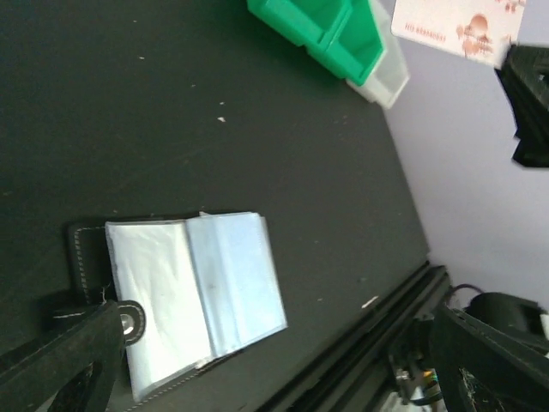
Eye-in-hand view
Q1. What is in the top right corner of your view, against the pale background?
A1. A white card with an orange-brown printed design

Q2. Depth check: is pixel column 127, row 18 in front of pixel column 250, row 155 from the camera's point of view? Write 1 for yes and 0 for no.
A2. 1

Q3. Depth of pixel column 397, row 14 from the viewer?
A3. Approx. 18.0 cm

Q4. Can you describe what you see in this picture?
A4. A dark wallet with white and pale blue contents lies on a black surface, with green and white plastic containers near the far edge, a printed card at the top right, and dark gripper parts at the edges of the view.

Q5. How much further away from here is pixel column 269, row 79 than pixel column 93, row 330?
A5. Approx. 29.8 cm

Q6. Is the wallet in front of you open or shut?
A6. Open

Q7. Distance of the strap at pixel column 129, row 322 from the lens?
A7. Approx. 16.1 cm

